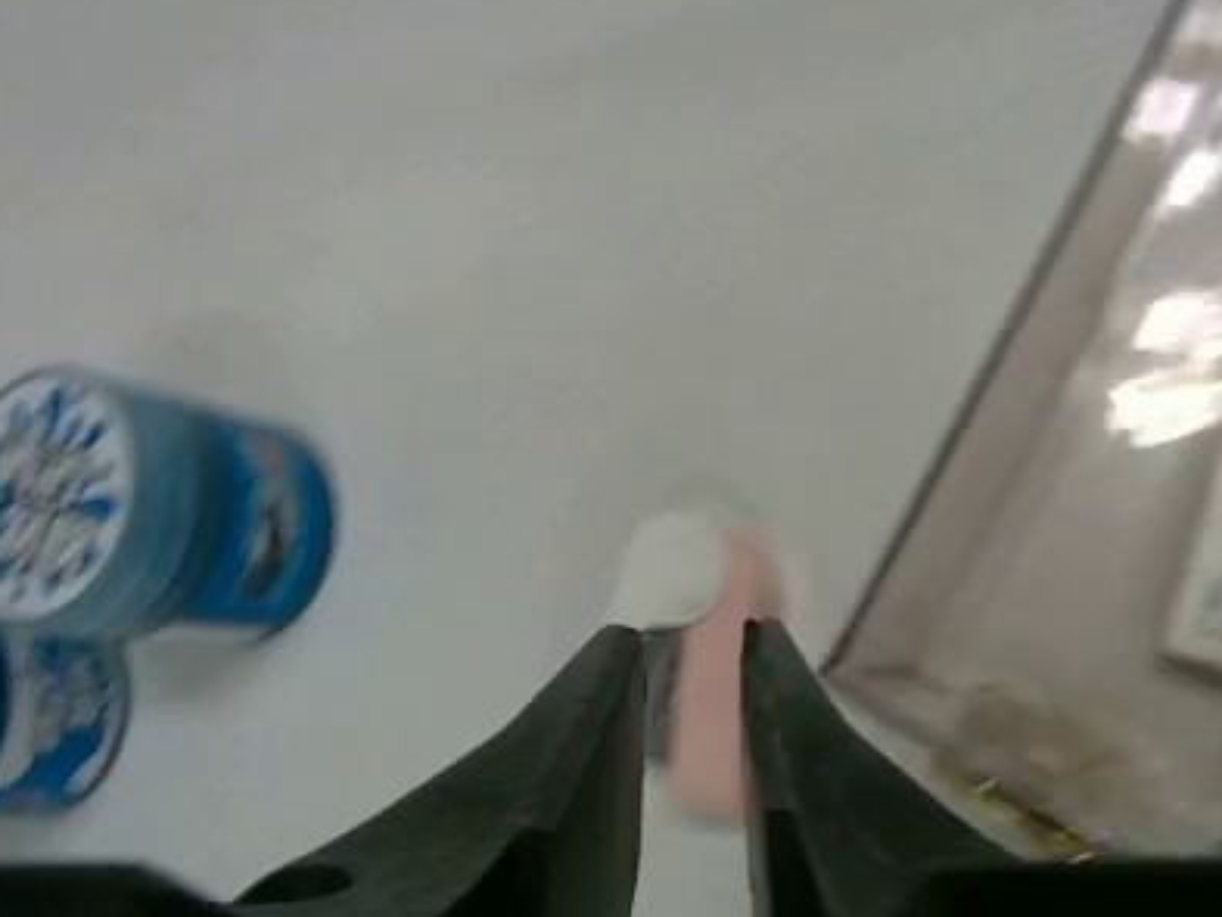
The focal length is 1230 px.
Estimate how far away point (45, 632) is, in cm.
28.7
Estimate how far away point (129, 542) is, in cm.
27.8
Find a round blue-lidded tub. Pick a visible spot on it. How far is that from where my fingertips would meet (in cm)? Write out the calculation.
Where the fingertips would meet: pixel (693, 646), depth ≈ 14.9 cm
Round blue-lidded tub: pixel (113, 511), depth ≈ 27.7 cm
Forward = object depth - fingertip depth = 27.7 - 14.9 = 12.8 cm
Right of the fingertips ≈ -13.6 cm
Down from the fingertips ≈ -1.4 cm
Distance = √(forward² + right² + down²) = √(12.8² + (-13.6)² + (-1.4)²) = 18.7 cm
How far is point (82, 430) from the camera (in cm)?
28.5
